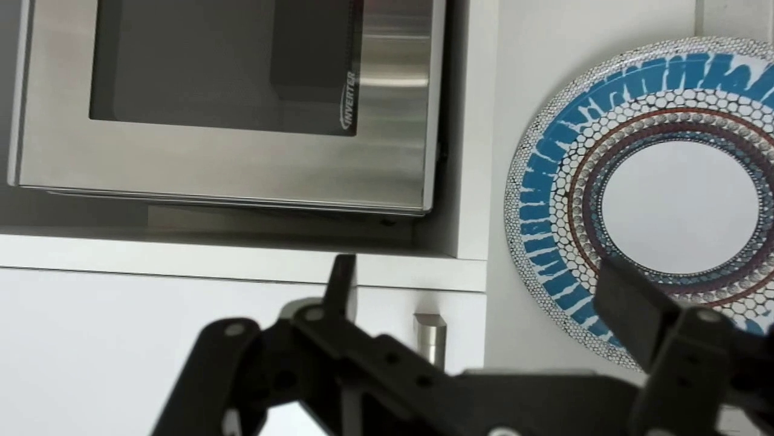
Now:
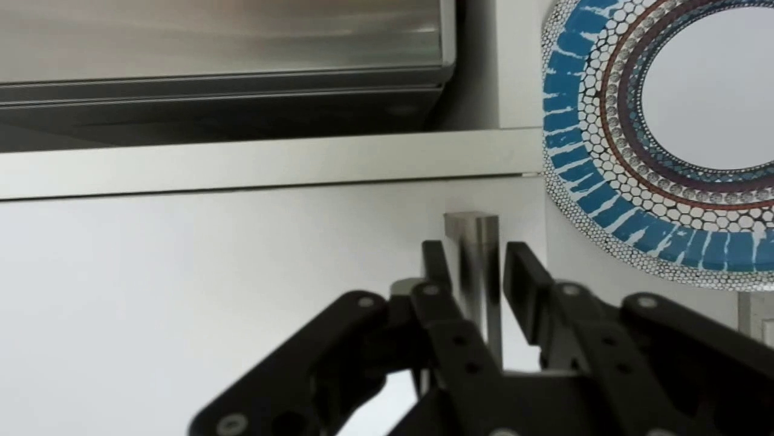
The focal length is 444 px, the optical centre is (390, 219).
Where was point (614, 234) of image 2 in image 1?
[572, 316]
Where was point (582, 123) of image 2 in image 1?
[552, 217]
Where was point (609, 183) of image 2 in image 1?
[571, 271]
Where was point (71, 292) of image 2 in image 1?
[141, 342]
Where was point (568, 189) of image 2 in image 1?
[536, 272]
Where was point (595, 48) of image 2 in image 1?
[567, 156]
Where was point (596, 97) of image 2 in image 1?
[565, 196]
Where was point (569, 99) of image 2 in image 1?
[543, 195]
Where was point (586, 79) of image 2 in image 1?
[558, 180]
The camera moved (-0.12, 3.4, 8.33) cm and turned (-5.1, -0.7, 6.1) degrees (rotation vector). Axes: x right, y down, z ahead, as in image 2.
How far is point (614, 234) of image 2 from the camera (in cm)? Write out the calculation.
Match in image 1: (572, 316)
Lens distortion: small
With the camera's turn undone = (572, 316) rotated by (5.1, 0.7, -6.1) degrees = (583, 256)
Shift in x = 583 - 614 = -31 px
Pixels from centre = 583 - 390 = 193 px
Depth = (focal length * move right - pixels from centre * move ahead) / shift = (444 * (-0.12) - 193 * 8.33) / (-31) = (-53.28 - 1607.69) / (-31) = -1660.97 / (-31) = 53.6 cm
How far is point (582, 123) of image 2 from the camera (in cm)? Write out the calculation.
Match in image 1: (552, 217)
Lens distortion: small
With the camera's turn undone = (552, 217) rotated by (5.1, 0.7, -6.1) degrees = (556, 160)
Shift in y = 160 - 123 = 37 px
Pixels from centre = 160 - 219 = -59 px
Depth = (focal length * move down - pixels from centre * move ahead) / shift = (444 * 3.4 - (-59) * 8.33) / 37 = (1509.6 - (-491.47)) / 37 = 2001.07 / 37 = 54.1 cm
